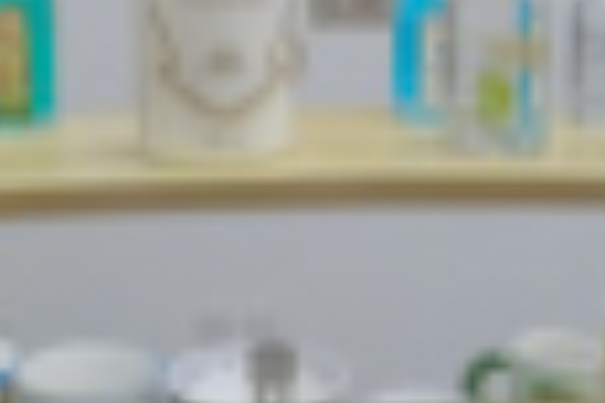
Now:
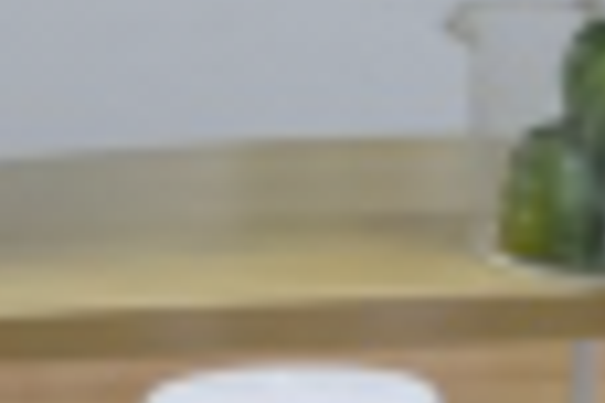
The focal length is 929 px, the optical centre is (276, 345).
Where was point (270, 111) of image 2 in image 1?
hidden
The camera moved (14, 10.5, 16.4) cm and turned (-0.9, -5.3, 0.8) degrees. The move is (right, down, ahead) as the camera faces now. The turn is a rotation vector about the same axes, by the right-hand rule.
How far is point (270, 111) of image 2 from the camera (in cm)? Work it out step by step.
Same point in image 1: hidden, so can't triangulate
Depth ≈ 194.3 cm
